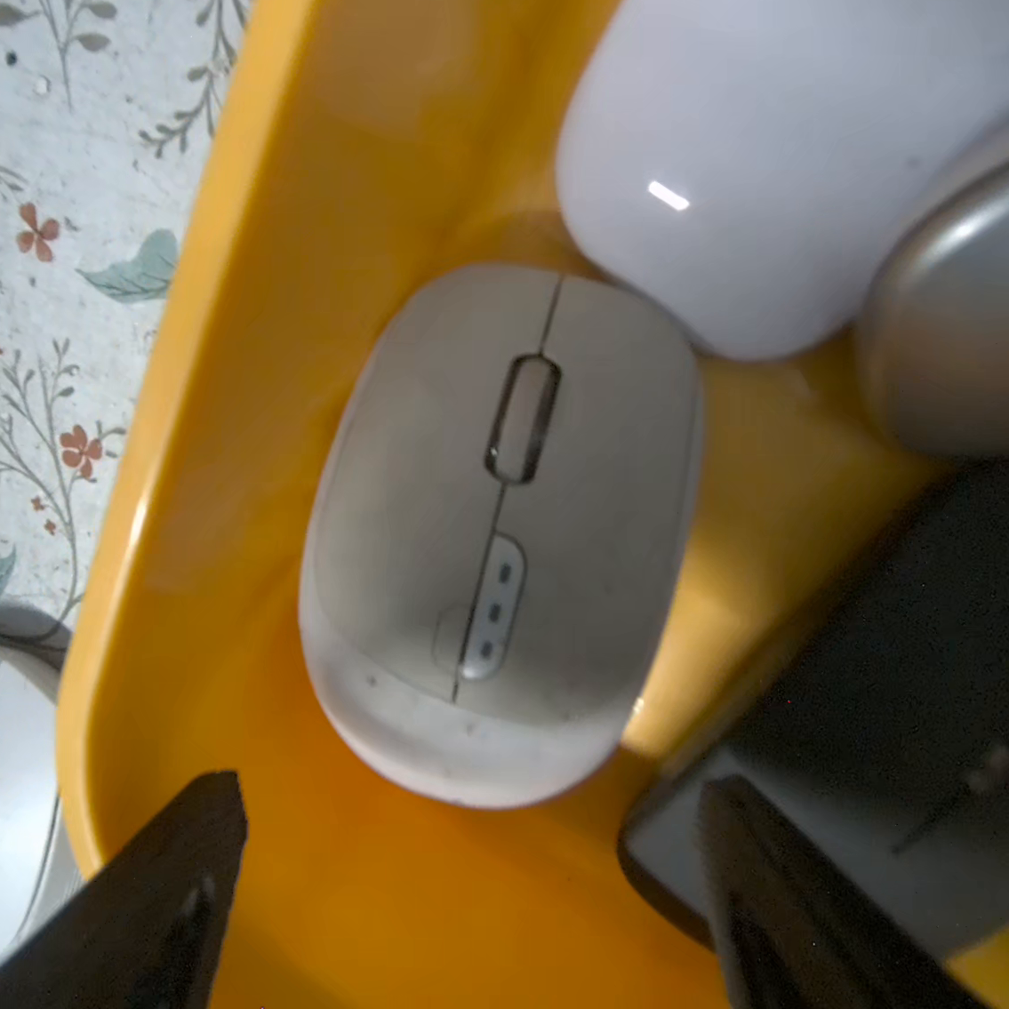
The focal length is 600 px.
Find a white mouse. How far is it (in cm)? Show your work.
Pixel: (515, 459)
Edges: (430, 796), (563, 277)
Size in pixels = sqrt((563 - 430)**2 + (796 - 277)**2) = 536 px
Physical size ~ 8.4 cm
Distance from the camera = focal length * physical size / size in pixels = 600 * 8.4 / 536 = 9.4 cm
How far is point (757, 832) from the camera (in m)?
0.078
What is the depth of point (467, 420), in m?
0.090
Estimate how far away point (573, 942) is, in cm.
13.6
